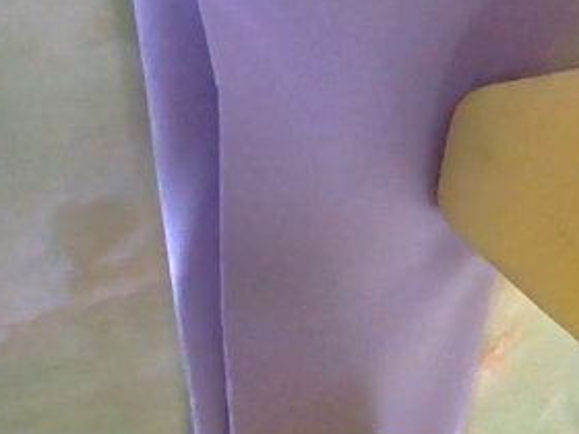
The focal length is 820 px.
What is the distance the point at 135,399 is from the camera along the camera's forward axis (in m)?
0.076

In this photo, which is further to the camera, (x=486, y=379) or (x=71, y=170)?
(x=486, y=379)

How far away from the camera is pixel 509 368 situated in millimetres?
107

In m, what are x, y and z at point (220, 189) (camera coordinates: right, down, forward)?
(-0.006, -0.003, 0.077)

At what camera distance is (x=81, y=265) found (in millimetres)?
71

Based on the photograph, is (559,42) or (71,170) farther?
(559,42)

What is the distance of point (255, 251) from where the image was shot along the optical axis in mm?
80

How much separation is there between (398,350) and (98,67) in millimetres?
47

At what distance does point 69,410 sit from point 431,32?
52 millimetres

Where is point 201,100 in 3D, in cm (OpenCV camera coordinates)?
(-0.8, -1.0, 7.4)

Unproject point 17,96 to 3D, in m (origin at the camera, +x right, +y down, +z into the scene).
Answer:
(-0.021, -0.009, 0.065)

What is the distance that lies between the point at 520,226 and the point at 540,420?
46mm

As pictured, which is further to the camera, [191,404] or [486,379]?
[486,379]

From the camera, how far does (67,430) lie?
73mm

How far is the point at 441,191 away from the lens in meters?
0.090

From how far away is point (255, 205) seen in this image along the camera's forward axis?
0.079 meters

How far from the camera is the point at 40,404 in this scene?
7.1 cm

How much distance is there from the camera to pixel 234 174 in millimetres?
77

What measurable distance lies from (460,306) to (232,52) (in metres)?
0.044
